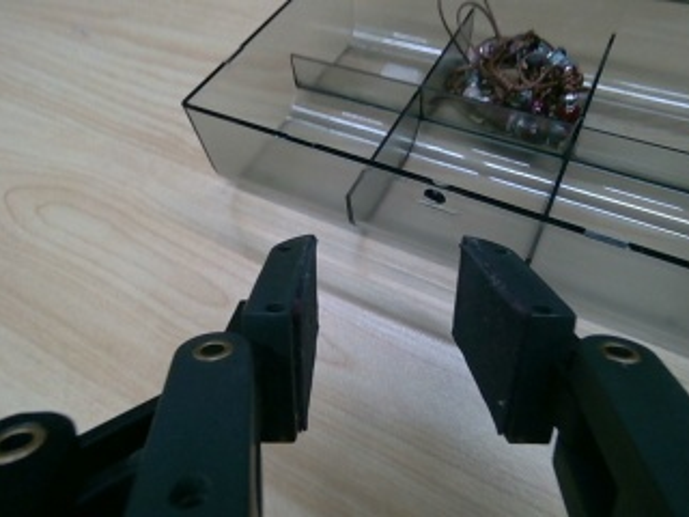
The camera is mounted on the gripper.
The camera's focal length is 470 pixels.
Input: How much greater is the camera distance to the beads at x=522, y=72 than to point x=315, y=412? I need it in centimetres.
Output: roughly 5.4 cm
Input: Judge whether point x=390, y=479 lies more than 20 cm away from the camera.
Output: no
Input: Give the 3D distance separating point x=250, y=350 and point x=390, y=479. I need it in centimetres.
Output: roughly 8.1 cm
